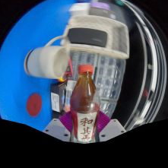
Say the depth of the cream-white lid at (112,36). Roughly is fine. Answer in a sentence. -> The distance from the camera to the cream-white lid at (112,36) comes out to 31 centimetres.
Say the depth of the white label at (86,128). Roughly is fine. Answer in a sentence. -> The distance from the camera to the white label at (86,128) comes out to 10 centimetres.
Say the depth of the surface at (105,71). Roughly is fine. Answer in a sentence. -> The distance from the camera to the surface at (105,71) comes out to 37 centimetres.
